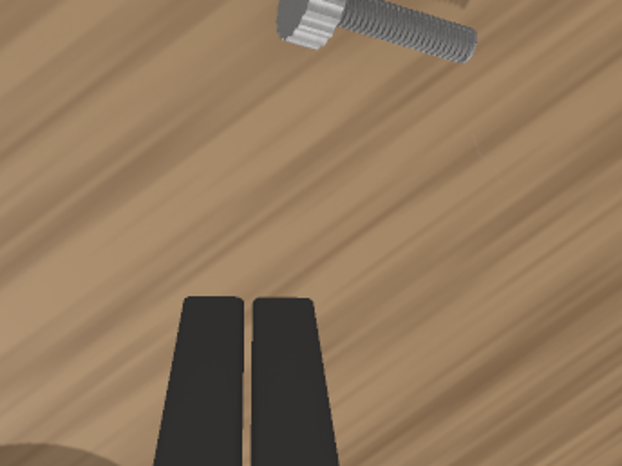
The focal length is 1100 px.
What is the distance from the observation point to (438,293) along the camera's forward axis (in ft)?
0.665

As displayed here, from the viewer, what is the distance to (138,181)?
0.177m

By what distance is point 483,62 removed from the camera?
0.185 meters

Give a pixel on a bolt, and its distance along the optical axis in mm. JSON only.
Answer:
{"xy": [331, 4], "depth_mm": 158}

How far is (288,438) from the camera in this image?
0.085 m

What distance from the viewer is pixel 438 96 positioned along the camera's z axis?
0.185 meters

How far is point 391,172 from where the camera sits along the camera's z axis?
0.621 feet

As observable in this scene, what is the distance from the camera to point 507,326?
8.27 inches
